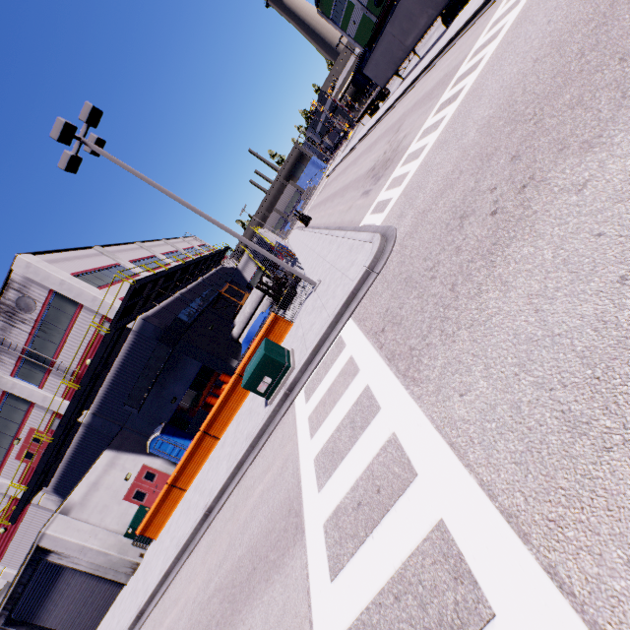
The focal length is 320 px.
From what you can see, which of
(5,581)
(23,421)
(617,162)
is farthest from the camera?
(5,581)

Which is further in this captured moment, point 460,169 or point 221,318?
point 221,318

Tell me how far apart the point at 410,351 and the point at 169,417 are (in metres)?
22.6

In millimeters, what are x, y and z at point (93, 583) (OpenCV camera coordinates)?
(-11715, 14157, 16625)

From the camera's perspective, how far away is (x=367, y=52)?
45.0m

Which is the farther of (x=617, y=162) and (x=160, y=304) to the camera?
(x=160, y=304)

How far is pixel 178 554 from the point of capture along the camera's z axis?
10578 millimetres

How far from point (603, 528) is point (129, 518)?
22216 millimetres

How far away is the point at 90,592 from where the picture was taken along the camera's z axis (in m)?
16.8

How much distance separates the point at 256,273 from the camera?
4462 cm

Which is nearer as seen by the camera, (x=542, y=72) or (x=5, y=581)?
(x=542, y=72)

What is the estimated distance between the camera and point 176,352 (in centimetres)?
2167

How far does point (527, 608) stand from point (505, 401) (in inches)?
63.3

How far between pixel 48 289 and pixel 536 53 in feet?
83.3

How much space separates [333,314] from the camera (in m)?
9.02

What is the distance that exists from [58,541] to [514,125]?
23.5m

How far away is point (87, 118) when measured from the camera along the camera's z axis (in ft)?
34.8

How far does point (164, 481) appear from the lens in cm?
2094

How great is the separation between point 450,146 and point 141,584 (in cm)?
1987

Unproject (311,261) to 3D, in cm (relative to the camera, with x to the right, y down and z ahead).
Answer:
(-20, -316, 1858)

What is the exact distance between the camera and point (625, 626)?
1.81m

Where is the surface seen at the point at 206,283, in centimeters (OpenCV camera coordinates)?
(-1245, -366, 3606)

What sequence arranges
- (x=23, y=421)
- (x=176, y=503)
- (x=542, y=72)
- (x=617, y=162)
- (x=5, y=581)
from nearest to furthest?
(x=617, y=162) < (x=542, y=72) < (x=176, y=503) < (x=23, y=421) < (x=5, y=581)
